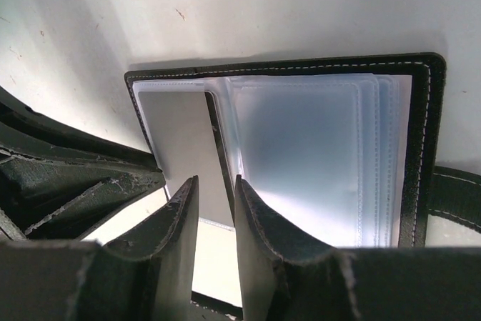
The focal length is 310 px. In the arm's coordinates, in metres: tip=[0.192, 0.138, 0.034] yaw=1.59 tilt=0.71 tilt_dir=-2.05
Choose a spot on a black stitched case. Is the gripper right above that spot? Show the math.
Black stitched case: pixel (422, 65)
Where the gripper would land: (237, 166)
Offset right in the picture ~ 0.065 m
Offset up in the picture ~ 0.066 m
Picture right, in the arm's axes = (cos(yaw), sin(yaw)) = (cos(1.59), sin(1.59)) = (-0.019, 1.000)
Picture up, in the arm's axes = (-sin(yaw), cos(yaw)) = (-1.000, -0.019)
Move = offset right * picture right + offset up * picture up = 0.065 * (-0.019, 1.000) + 0.066 * (-1.000, -0.019) = (-0.067, 0.064) m
Goal = tip + move = (0.192, 0.138) + (-0.067, 0.064) = (0.125, 0.202) m
Length of the move = sqrt((-0.067)**2 + 0.064**2) = 0.093 m
Lined up (within 0.02 m)? 0.093 >= 0.02, so no
